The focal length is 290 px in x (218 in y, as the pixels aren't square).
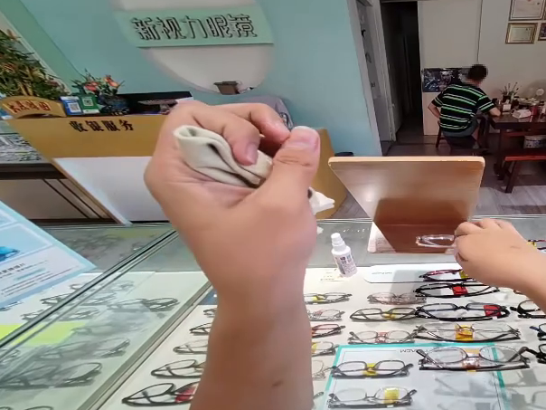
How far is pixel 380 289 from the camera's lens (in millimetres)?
689

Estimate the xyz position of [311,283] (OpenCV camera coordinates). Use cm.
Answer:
(8.5, 27.4, 81.4)

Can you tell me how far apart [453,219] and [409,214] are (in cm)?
8.6

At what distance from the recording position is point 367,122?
2.721 m

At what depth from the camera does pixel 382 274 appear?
73.4cm

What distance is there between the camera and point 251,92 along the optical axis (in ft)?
10.055

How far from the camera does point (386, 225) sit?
0.539 meters

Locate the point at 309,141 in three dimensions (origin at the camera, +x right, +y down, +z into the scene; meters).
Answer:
(0.019, -0.047, 0.178)

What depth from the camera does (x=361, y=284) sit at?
0.735 meters

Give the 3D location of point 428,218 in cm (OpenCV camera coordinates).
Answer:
(26.4, 2.9, 49.1)

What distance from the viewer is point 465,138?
238.5 cm

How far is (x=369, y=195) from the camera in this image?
108.07 inches

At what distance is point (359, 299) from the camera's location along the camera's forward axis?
68.9 cm
